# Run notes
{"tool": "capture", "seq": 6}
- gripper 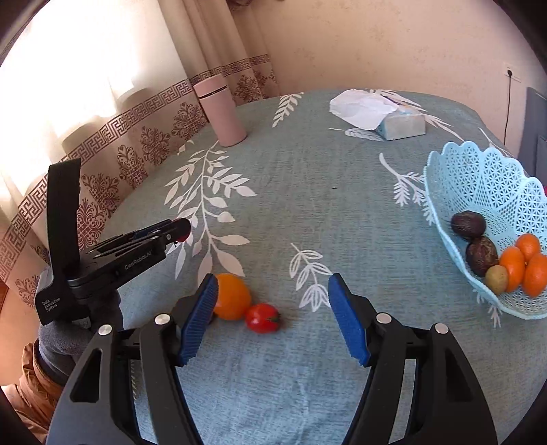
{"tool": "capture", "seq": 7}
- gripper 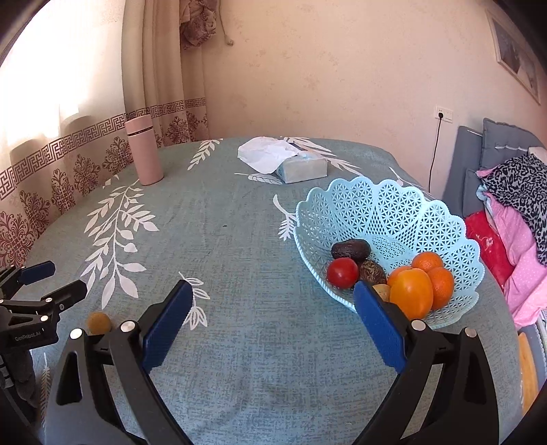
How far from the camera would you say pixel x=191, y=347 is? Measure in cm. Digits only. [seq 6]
7.1
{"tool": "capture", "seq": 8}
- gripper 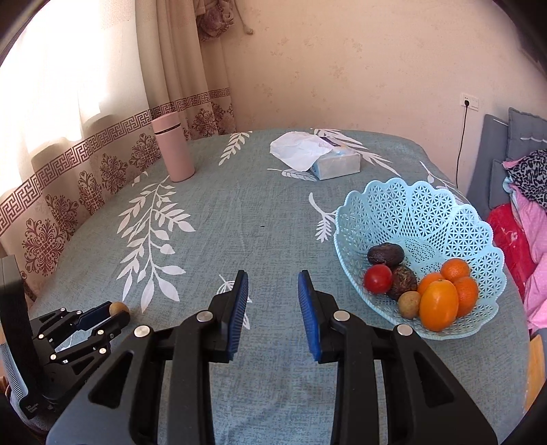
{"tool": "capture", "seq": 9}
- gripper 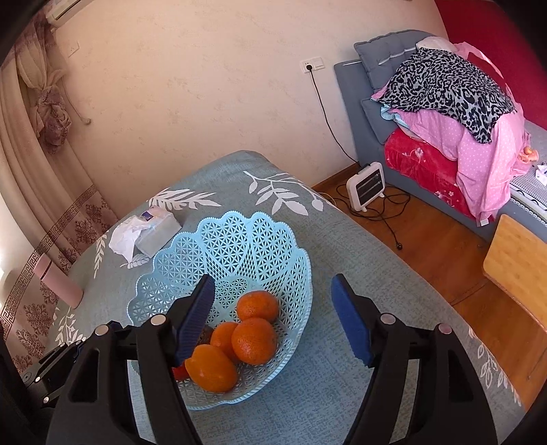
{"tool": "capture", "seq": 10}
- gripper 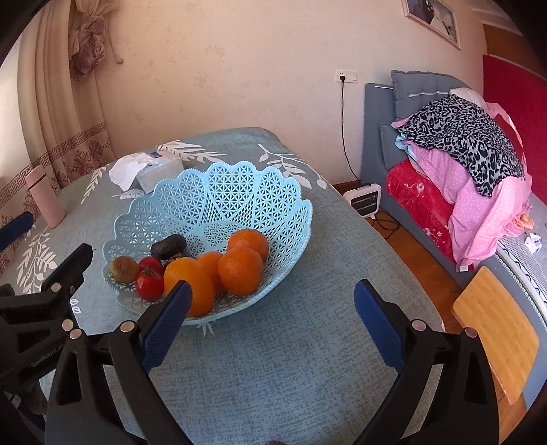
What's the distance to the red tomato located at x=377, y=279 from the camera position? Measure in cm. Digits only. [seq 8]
16.9
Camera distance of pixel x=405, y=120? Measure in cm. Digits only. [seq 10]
107.1
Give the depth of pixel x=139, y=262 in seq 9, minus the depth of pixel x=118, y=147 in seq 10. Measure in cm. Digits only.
-60.7
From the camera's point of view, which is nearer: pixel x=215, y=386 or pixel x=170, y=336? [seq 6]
pixel x=170, y=336
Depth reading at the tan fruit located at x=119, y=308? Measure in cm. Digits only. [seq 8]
17.4
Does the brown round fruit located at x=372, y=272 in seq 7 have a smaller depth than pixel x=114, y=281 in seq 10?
No.
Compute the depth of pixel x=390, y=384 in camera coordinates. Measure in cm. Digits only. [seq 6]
4.0
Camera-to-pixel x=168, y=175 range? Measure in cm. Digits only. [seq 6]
40.0
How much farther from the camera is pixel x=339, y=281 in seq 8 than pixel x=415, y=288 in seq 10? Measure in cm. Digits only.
5.9
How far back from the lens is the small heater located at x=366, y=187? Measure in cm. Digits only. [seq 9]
120.6
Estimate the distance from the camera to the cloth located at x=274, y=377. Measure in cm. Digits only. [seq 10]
12.1
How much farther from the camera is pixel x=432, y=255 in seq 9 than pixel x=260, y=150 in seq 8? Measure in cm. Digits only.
34.4
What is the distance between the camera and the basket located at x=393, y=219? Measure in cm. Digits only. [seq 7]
25.5
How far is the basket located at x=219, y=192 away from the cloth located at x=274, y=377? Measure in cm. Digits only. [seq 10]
22.7
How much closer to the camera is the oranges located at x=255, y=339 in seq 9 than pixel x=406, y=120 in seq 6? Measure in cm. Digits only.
12.2
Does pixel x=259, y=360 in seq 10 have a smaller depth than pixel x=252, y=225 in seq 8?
Yes.
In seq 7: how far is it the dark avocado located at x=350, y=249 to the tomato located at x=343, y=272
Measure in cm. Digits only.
3.6
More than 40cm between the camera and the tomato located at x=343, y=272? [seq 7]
No.
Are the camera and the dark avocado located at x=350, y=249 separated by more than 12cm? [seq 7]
Yes.
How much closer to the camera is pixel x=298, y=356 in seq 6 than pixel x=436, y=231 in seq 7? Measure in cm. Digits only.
7.4
